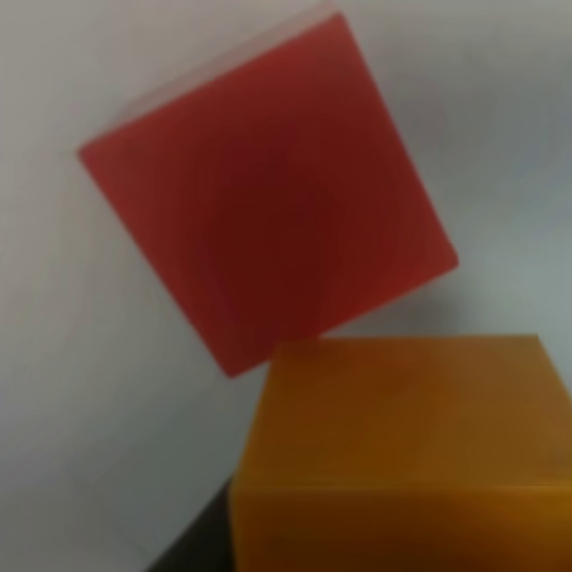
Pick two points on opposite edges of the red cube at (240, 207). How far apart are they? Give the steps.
True size ≈ 4.2 cm
Endpoints: (145, 256), (396, 130)
Apparent size = sqrt((396 - 145)^2 + (256 - 130)^2) = 281 px
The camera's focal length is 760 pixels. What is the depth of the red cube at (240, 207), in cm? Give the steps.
Depth = focal length * true size / apparent size = 760 * 4.2 / 281 = 11.4 cm
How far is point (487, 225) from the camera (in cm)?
15.7
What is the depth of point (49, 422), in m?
0.16
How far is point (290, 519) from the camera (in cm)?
9.1
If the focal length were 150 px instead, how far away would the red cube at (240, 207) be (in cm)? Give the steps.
Depth = focal length * true size / apparent size = 150 * 4.2 / 281 = 2.2 cm
